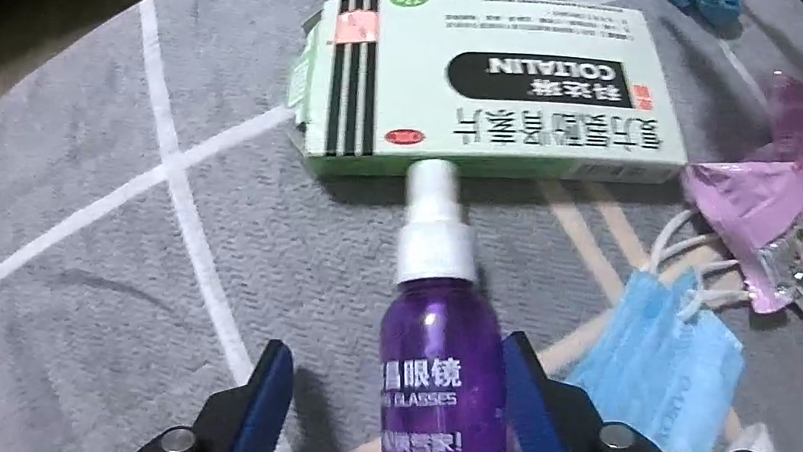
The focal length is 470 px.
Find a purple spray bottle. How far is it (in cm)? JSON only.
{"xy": [441, 348], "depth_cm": 10.8}
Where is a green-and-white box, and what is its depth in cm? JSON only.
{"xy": [492, 84], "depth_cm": 14.4}
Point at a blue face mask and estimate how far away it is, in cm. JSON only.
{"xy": [664, 366], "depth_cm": 11.4}
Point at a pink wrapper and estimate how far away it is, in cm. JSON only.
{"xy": [749, 201], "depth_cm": 12.6}
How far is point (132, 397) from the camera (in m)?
0.128
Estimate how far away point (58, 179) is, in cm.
15.5
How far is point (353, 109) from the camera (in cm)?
14.2
